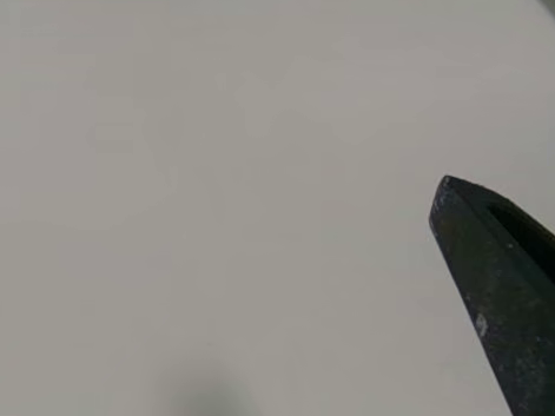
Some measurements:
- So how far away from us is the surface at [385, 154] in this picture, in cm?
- 26.2 cm
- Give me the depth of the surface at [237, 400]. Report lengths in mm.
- 194 mm
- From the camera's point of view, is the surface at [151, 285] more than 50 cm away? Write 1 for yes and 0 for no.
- 0
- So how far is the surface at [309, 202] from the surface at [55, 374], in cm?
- 9.6 cm
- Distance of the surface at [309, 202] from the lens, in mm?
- 246 mm
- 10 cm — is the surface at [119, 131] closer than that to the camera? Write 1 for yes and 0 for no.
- 0
